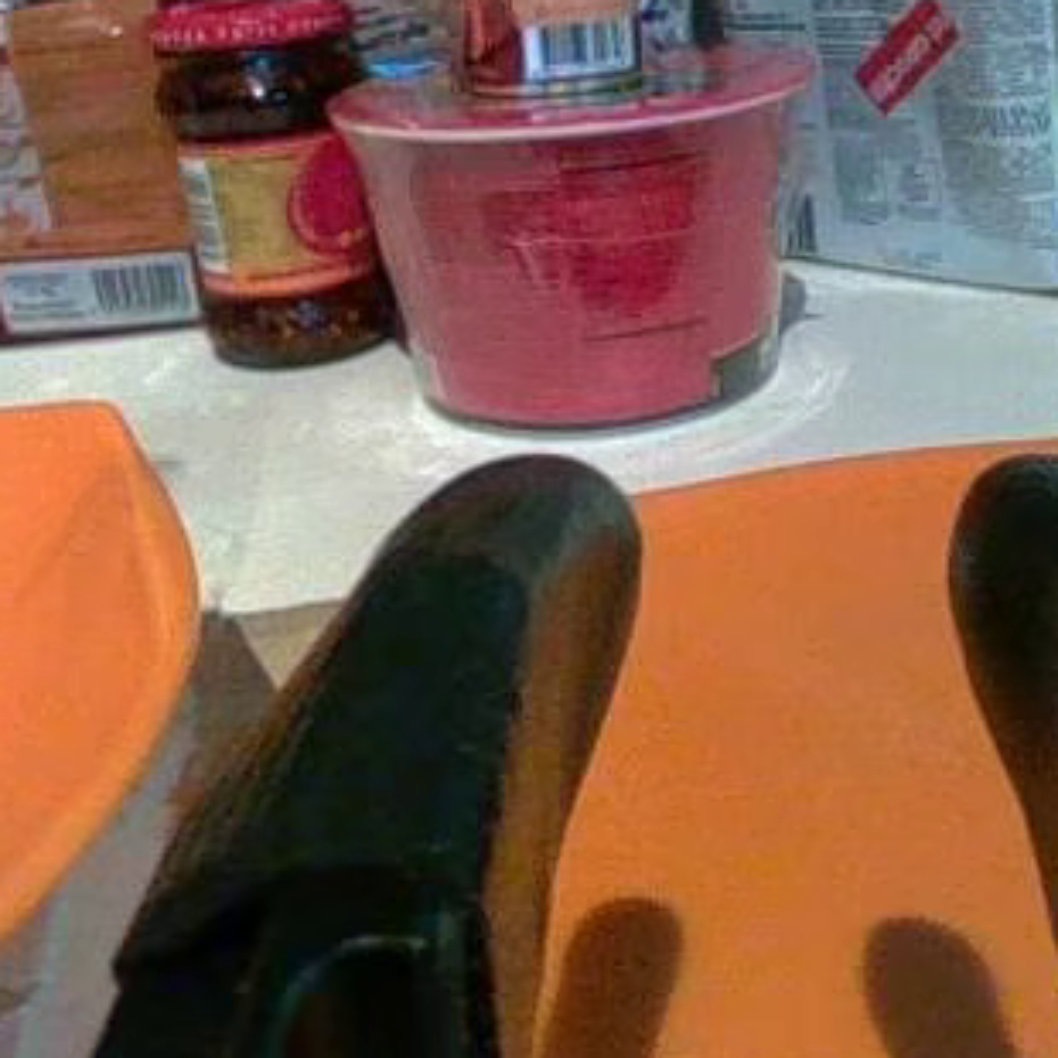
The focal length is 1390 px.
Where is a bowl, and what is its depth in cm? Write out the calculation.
Pixel: (581, 257)
Edges: (387, 263), (775, 226)
Apparent size = √((775 - 387)² + (263 - 226)²) = 390 px
Actual size ≈ 10.3 cm
Depth = focal length × actual size / apparent size = 1390 × 10.3 / 390 = 36.7 cm
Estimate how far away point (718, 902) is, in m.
0.19
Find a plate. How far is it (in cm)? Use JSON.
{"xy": [810, 1008], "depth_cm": 17.4}
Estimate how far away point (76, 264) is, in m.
0.46
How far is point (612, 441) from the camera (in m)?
0.36
